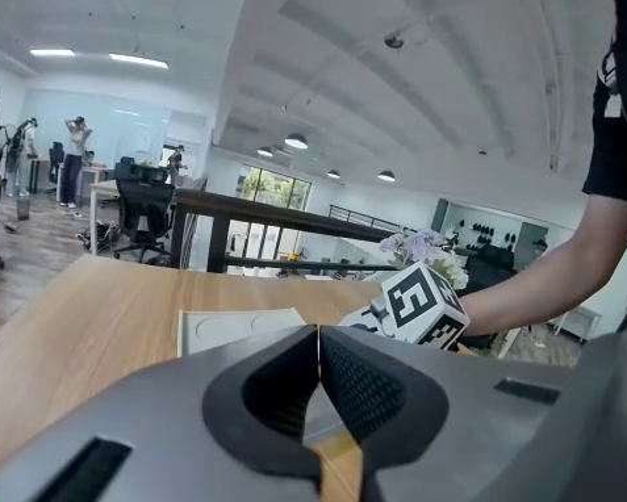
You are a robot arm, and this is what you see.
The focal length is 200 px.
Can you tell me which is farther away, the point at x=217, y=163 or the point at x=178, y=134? the point at x=217, y=163
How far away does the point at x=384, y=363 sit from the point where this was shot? 0.2 feet
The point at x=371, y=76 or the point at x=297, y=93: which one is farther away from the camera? the point at x=297, y=93
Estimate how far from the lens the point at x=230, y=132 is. 17.2 feet
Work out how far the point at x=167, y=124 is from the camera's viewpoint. 11.3 feet
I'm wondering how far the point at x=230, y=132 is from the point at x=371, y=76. 14.6 feet
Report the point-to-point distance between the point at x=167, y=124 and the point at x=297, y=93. 10.2 feet
